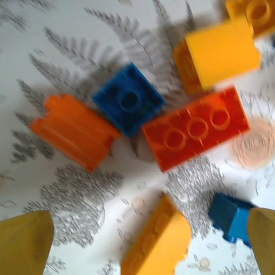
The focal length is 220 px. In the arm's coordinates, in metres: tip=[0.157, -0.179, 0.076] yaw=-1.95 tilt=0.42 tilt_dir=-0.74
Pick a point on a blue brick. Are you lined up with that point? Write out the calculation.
Blue brick: at (129, 100)
Going straight down, the gripper lands at: (135, 180)
Gap right in the picture: about -0.003 m
Gap up in the picture: about 0.055 m
Picture right, in the arm's axes = (cos(yaw), sin(yaw)) = (cos(-1.95), sin(-1.95)) = (-0.370, -0.929)
Picture up, in the arm's axes = (-sin(yaw), cos(yaw)) = (0.929, -0.370)
Move = gap right * picture right + gap up * picture up = -0.003 * (-0.370, -0.929) + 0.055 * (0.929, -0.370) = (0.052, -0.018) m
New position = tip + move = (0.157, -0.179) + (0.052, -0.018) = (0.209, -0.197) m
Distance to move = sqrt(0.052^2 + (-0.018)^2) = 0.055 m
Lined up (within 0.02 m)? 0.055 >= 0.02, so no
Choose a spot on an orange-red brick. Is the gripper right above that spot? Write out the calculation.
Orange-red brick: at (195, 129)
Going straight down, the gripper lands at: (135, 180)
Gap right in the picture: about 0.037 m
Gap up in the picture: about 0.036 m
Picture right, in the arm's axes = (cos(yaw), sin(yaw)) = (cos(-1.95), sin(-1.95)) = (-0.370, -0.929)
Picture up, in the arm's axes = (-sin(yaw), cos(yaw)) = (0.929, -0.370)
Move = gap right * picture right + gap up * picture up = 0.037 * (-0.370, -0.929) + 0.036 * (0.929, -0.370) = (0.020, -0.048) m
New position = tip + move = (0.157, -0.179) + (0.020, -0.048) = (0.177, -0.227) m
Distance to move = sqrt(0.020^2 + (-0.048)^2) = 0.052 m
Lined up (within 0.02 m)? 0.052 >= 0.02, so no
